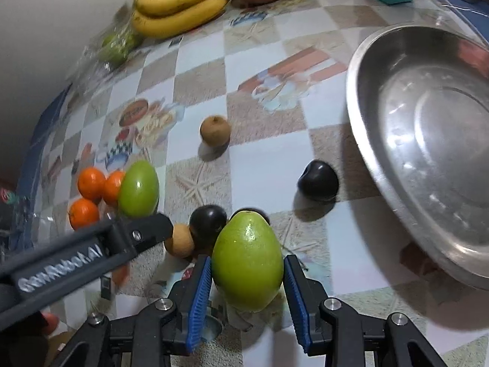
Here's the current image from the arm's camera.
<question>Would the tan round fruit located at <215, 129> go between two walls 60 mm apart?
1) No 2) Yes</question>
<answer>2</answer>
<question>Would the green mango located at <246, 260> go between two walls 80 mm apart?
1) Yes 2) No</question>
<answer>1</answer>
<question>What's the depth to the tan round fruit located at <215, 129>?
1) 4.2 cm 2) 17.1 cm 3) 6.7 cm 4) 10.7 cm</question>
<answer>2</answer>
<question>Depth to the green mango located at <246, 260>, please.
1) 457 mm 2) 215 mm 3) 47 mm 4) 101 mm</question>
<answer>4</answer>
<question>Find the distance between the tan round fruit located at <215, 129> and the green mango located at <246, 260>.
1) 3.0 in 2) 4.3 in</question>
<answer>2</answer>
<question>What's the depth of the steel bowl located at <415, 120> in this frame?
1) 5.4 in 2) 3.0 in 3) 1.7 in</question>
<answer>1</answer>
